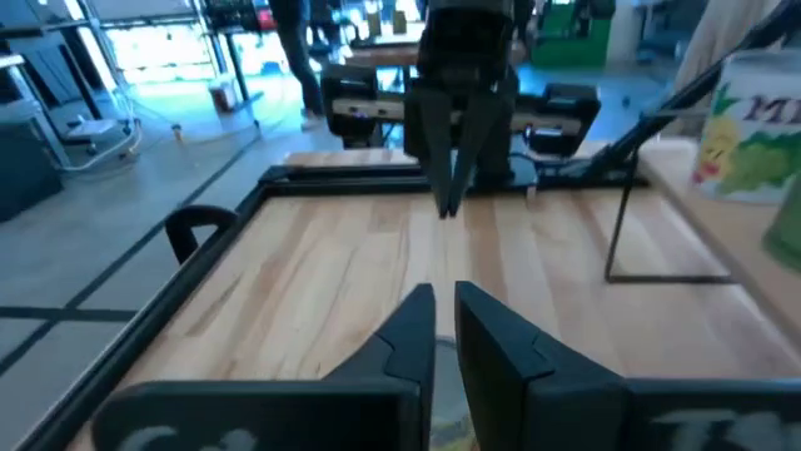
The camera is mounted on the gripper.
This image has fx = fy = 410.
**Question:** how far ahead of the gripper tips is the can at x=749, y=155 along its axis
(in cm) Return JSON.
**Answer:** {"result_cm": 16.4}

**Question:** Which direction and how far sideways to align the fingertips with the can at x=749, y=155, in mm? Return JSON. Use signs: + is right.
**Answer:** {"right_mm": 212}

